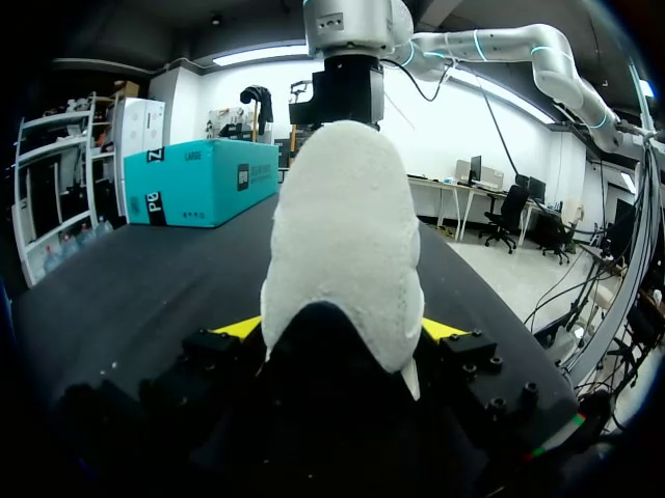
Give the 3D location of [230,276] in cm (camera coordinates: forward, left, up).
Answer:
(21.1, 11.4, -3.5)

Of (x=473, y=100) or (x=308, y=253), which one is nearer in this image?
(x=308, y=253)

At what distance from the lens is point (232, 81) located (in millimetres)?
2452

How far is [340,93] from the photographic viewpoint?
0.626ft

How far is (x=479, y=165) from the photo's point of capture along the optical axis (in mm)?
2336

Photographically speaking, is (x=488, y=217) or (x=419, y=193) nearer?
(x=488, y=217)

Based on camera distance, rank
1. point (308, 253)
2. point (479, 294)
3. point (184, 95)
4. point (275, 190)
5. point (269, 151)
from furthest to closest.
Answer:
1. point (184, 95)
2. point (275, 190)
3. point (269, 151)
4. point (479, 294)
5. point (308, 253)

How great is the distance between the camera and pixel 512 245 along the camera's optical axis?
2.567 metres

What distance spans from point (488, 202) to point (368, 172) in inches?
150.15

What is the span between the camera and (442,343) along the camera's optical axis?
0.071 m

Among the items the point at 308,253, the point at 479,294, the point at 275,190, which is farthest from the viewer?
the point at 275,190

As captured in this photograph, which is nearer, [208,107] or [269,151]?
[269,151]

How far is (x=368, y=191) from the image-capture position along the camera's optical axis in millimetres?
73

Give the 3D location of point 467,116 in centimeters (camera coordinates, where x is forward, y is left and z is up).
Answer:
(252.3, -200.2, 197.0)

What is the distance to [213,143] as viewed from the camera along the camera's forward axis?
0.957ft

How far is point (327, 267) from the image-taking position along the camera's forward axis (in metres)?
0.070

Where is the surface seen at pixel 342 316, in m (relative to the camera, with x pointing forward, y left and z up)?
(0.064, -0.001, -0.022)

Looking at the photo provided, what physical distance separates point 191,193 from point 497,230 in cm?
367.5

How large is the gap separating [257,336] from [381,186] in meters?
0.080

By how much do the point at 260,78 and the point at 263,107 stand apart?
1032 mm

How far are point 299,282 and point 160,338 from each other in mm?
143

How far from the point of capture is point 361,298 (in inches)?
2.65

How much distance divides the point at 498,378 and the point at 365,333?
0.164 ft
